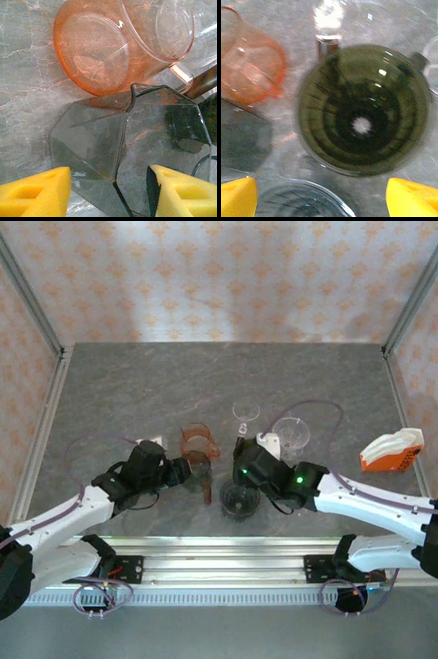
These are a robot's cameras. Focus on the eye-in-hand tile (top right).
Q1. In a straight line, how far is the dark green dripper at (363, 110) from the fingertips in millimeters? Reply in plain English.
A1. Distance is 144 mm.

